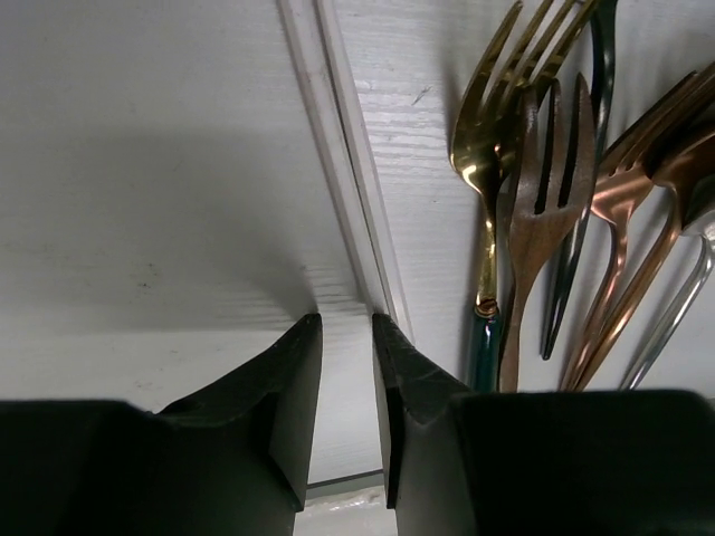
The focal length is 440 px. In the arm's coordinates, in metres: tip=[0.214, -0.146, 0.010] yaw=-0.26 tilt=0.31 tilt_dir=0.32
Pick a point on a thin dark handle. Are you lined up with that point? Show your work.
Thin dark handle: pixel (604, 17)
Spot straight below the gripper: (341, 316)
Offset right in the picture ≈ 0.063 m
Offset up in the picture ≈ 0.089 m
Picture right, in the arm's axes = (cos(yaw), sin(yaw)) = (cos(-0.26), sin(-0.26)) = (0.966, -0.257)
Picture up, in the arm's axes = (-sin(yaw), cos(yaw)) = (0.257, 0.966)
Move = offset right * picture right + offset up * picture up = 0.063 * (0.966, -0.257) + 0.089 * (0.257, 0.966) = (0.084, 0.070) m
Goal = tip + move = (0.214, -0.146) + (0.084, 0.070) = (0.298, -0.076) m
Distance to move = sqrt(0.084^2 + 0.070^2) = 0.109 m
Lined up (within 0.02 m)? 0.109 >= 0.02, so no
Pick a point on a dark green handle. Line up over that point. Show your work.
Dark green handle: pixel (485, 337)
Spot straight below the gripper: (341, 316)
Offset right in the picture ≈ 0.054 m
Offset up in the picture ≈ -0.021 m
Picture right, in the arm's axes = (cos(yaw), sin(yaw)) = (cos(-0.26), sin(-0.26)) = (0.966, -0.257)
Picture up, in the arm's axes = (-sin(yaw), cos(yaw)) = (0.257, 0.966)
Move = offset right * picture right + offset up * picture up = 0.054 * (0.966, -0.257) + (-0.021) * (0.257, 0.966) = (0.047, -0.034) m
Goal = tip + move = (0.214, -0.146) + (0.047, -0.034) = (0.261, -0.180) m
Distance to move = sqrt(0.047^2 + (-0.034)^2) = 0.058 m
Already lined up (within 0.02 m)? 0.058 >= 0.02, so no
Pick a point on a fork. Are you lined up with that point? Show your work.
Fork: pixel (550, 194)
Spot straight below the gripper: (341, 316)
Offset right in the picture ≈ 0.057 m
Offset up in the picture ≈ 0.047 m
Picture right, in the arm's axes = (cos(yaw), sin(yaw)) = (cos(-0.26), sin(-0.26)) = (0.966, -0.257)
Picture up, in the arm's axes = (-sin(yaw), cos(yaw)) = (0.257, 0.966)
Move = offset right * picture right + offset up * picture up = 0.057 * (0.966, -0.257) + 0.047 * (0.257, 0.966) = (0.067, 0.031) m
Goal = tip + move = (0.214, -0.146) + (0.067, 0.031) = (0.281, -0.115) m
Distance to move = sqrt(0.067^2 + 0.031^2) = 0.074 m
Lined up (within 0.02 m)? 0.074 >= 0.02, so no
